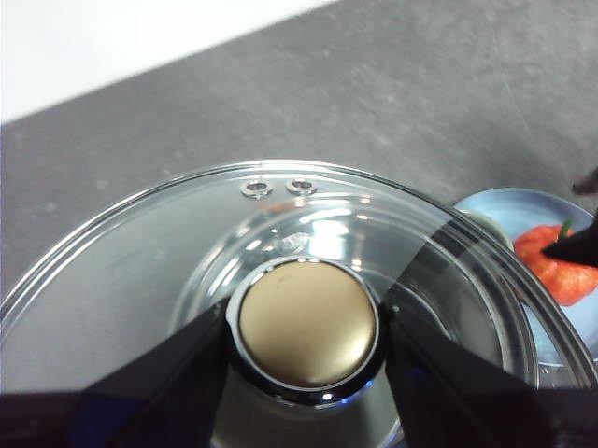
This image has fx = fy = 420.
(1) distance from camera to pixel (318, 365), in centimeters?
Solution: 10.1 cm
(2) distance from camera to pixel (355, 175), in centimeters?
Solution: 18.8 cm
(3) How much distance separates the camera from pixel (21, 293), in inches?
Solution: 6.3 in
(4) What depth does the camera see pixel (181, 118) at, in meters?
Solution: 0.632 m
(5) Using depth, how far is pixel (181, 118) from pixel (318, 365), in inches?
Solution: 23.4 in
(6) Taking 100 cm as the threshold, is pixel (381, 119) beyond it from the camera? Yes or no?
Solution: no
